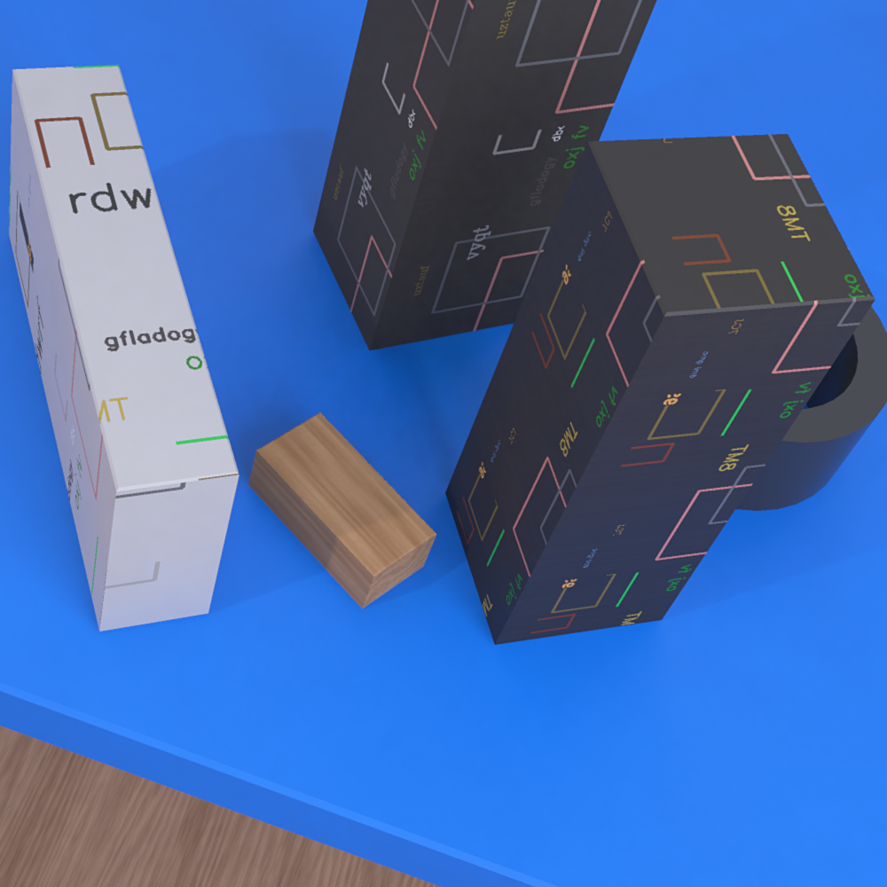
Tell me if the block at (341, 509) is nearer to the camera than 400 mm.
[a] No [b] Yes
Answer:
[a] No
Distance from camera to the box at (648, 377): does it exceed 270 mm?
[a] No [b] Yes
Answer:
[b] Yes
Say whether the point at (647, 500) sits closer to the lens than the point at (215, 828) does.
[a] Yes [b] No
Answer:
[a] Yes
i need the depth for the point at (155, 577)
[a] 548 mm [b] 818 mm [c] 367 mm [d] 246 mm
Answer:
[a] 548 mm
the depth at the point at (133, 468)?
[a] 259 mm [b] 978 mm [c] 503 mm
Answer:
[c] 503 mm
depth from camera for the point at (26, 184)
[a] 1067 mm [b] 333 mm [c] 596 mm [d] 186 mm
Answer:
[c] 596 mm
The box at (648, 377) is how far from the block at (341, 509)?
[a] 229 mm [b] 106 mm [c] 156 mm [d] 338 mm
Answer:
[c] 156 mm
camera to the point at (431, 37) distance pls
[a] 558 mm [b] 794 mm [c] 1130 mm [d] 1607 mm
Answer:
[a] 558 mm
